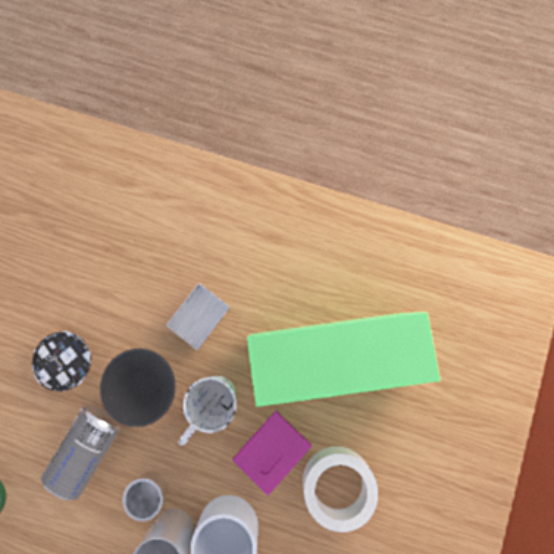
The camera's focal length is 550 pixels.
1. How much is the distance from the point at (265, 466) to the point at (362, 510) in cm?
15.2
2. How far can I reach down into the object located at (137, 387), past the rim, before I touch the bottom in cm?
5.2
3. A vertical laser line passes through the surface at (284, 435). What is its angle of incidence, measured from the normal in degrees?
1
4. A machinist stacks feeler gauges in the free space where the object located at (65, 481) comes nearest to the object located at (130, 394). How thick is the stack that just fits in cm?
1.0
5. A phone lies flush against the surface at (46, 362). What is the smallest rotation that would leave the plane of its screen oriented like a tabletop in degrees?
0
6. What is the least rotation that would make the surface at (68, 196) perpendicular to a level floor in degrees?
90
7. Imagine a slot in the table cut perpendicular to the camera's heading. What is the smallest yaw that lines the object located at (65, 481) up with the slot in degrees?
60
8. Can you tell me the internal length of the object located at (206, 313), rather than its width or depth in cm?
8.1
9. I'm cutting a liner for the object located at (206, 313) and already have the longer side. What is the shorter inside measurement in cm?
5.9
